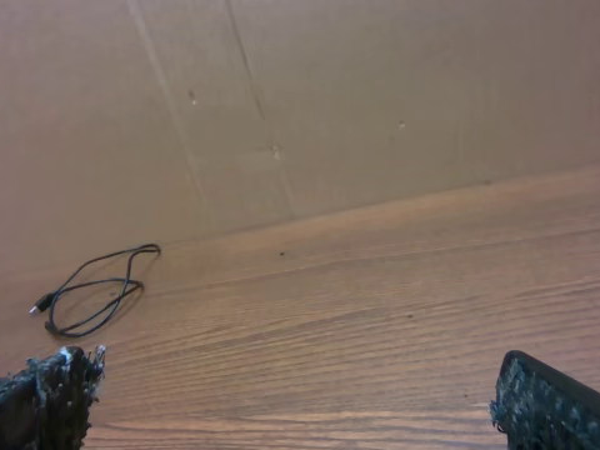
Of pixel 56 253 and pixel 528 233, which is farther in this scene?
pixel 56 253

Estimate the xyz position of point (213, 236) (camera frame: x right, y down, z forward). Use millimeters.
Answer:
(-150, 20, 701)

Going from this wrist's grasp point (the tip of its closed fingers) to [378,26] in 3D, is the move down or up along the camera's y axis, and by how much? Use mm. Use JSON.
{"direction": "up", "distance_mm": 292}

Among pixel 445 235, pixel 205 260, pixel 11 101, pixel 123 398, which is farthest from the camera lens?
pixel 11 101

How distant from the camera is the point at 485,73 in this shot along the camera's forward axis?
524 mm

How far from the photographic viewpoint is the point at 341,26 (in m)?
0.531

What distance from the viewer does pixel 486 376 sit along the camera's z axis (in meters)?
0.299

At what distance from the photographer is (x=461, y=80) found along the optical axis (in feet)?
1.748

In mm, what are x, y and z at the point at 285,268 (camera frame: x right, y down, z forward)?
(-19, 56, 533)

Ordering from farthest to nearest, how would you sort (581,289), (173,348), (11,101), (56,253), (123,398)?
(56,253) > (11,101) > (173,348) > (123,398) > (581,289)

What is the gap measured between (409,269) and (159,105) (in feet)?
1.470

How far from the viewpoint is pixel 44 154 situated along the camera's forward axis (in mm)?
705

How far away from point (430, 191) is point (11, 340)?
25.30 inches

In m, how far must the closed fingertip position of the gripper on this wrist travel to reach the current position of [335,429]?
0.235

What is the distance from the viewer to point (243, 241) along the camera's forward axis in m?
0.649

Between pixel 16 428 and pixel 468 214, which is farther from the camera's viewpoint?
pixel 468 214

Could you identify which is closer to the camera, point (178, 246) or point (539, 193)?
point (539, 193)

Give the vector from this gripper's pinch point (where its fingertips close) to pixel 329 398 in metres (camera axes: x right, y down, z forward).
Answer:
(0.023, 0.104, 0.230)

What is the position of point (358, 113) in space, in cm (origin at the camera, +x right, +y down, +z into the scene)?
(8.3, -15.9, 57.6)

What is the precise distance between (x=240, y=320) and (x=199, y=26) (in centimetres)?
40.7

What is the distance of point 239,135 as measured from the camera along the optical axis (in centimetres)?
62.4

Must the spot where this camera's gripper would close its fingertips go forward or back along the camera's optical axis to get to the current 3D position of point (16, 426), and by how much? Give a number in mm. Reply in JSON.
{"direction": "back", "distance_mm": 27}

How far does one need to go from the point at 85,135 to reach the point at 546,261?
68.7cm

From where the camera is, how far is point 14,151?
71.4cm

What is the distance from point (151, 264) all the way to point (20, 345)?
20.8 centimetres

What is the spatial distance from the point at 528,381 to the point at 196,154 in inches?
24.52

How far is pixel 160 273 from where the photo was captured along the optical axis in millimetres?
631
